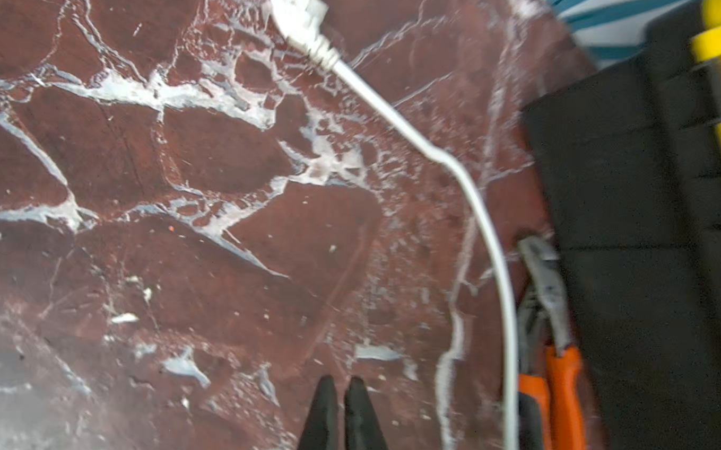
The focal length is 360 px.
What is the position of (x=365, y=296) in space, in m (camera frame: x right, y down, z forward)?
(0.002, 0.042, 0.238)

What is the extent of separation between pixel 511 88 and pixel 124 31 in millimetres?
292

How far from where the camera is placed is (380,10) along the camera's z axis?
25.5 centimetres

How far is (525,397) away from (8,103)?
13.87 inches

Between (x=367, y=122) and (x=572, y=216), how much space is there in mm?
179

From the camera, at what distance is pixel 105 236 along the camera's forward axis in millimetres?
174

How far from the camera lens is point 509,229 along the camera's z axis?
29.9 centimetres

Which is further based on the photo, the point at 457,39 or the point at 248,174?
the point at 457,39

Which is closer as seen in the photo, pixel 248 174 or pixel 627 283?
pixel 248 174

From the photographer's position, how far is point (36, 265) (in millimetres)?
161

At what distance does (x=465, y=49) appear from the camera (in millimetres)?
291

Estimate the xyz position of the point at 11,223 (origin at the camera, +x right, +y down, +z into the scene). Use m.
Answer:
(-0.163, -0.001, 0.157)

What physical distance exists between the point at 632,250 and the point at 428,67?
187 mm

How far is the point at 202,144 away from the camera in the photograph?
0.196 m

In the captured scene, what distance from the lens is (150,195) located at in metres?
0.183

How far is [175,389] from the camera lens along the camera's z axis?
186 millimetres

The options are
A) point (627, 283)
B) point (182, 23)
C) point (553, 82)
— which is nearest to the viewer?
point (182, 23)

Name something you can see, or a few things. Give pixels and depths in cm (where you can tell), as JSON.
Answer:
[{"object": "cord", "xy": [471, 192]}, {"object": "plug", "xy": [297, 7], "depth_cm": 22.5}]
